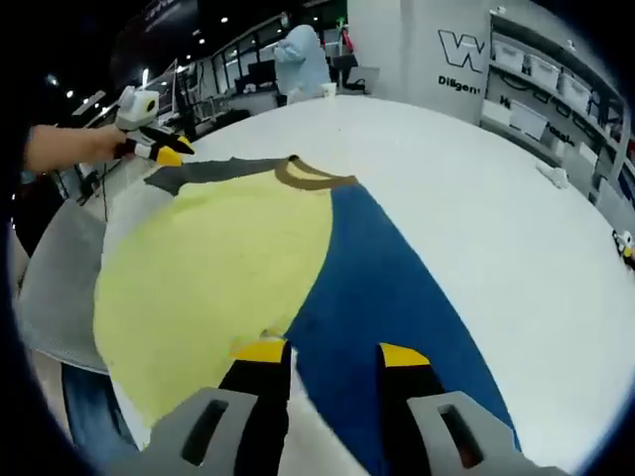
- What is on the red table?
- The table is white; a shirt lies on it.
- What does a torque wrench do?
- It tightens a bolt or nut to a set torque.
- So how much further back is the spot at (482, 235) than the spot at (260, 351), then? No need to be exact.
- Approximately 117 mm
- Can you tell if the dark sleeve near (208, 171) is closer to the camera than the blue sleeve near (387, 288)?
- Nope
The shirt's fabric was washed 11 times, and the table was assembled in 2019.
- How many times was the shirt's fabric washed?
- 11 times.
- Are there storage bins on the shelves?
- Yes, on the right.
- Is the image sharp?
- No, it looks rather soft and blurry, with dark rounded edges from the wide lens.
